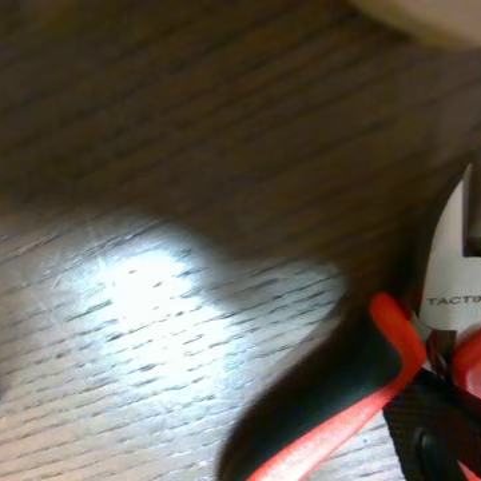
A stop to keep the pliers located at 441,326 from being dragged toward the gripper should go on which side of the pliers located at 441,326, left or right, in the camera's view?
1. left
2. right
1.
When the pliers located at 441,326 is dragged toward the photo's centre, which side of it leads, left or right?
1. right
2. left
2.
